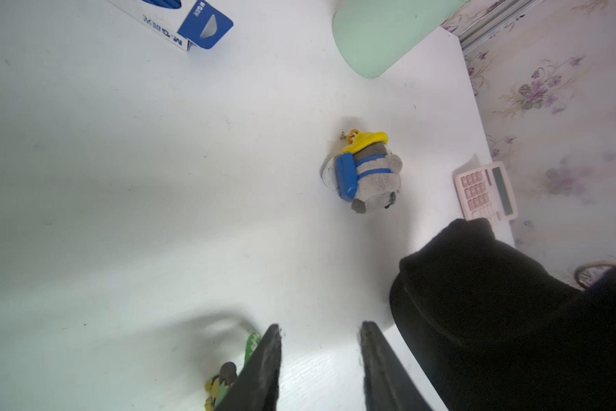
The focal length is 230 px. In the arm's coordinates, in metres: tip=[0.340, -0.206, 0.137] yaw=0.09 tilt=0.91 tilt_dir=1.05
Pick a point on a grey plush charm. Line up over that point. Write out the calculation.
Grey plush charm: pixel (370, 178)
Going straight down, the gripper lands at: (237, 297)
Error right in the picture ≈ 0.110 m
Error up in the picture ≈ 0.106 m
Picture right, in the arm's axes = (cos(yaw), sin(yaw)) = (cos(0.09), sin(0.09)) = (0.996, 0.090)
Picture up, in the arm's axes = (-sin(yaw), cos(yaw)) = (-0.090, 0.996)
Move = error right * picture right + error up * picture up = 0.110 * (0.996, 0.090) + 0.106 * (-0.090, 0.996) = (0.100, 0.115) m
Target = tip + move = (0.340, -0.206) + (0.100, 0.115) = (0.440, -0.091) m
Distance to move = sqrt(0.100^2 + 0.115^2) = 0.152 m
Lined up to begin with (within 0.02 m)? 0.152 >= 0.02, so no
